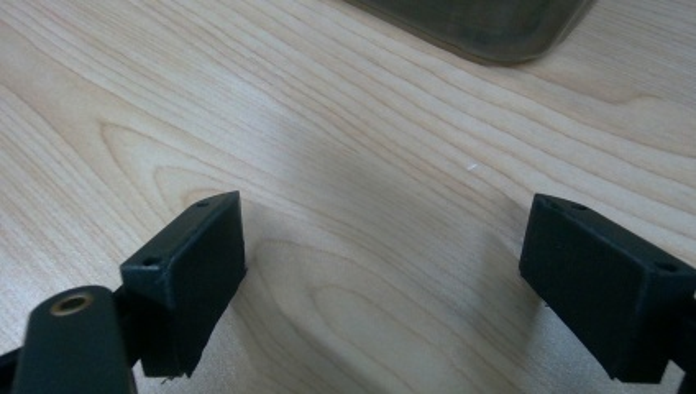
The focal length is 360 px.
pixel (480, 161) distance from viewpoint ... 11.7 cm.
pixel (581, 41) distance from viewpoint ... 14.5 cm.
pixel (68, 158) distance from viewpoint ... 11.9 cm.
pixel (338, 261) distance from viewpoint ... 10.2 cm.
pixel (406, 247) distance from viewpoint ... 10.4 cm.
pixel (624, 142) distance from viewpoint ... 12.1 cm.
point-to-point distance pixel (406, 247)–pixel (624, 142) ... 8.6 cm.
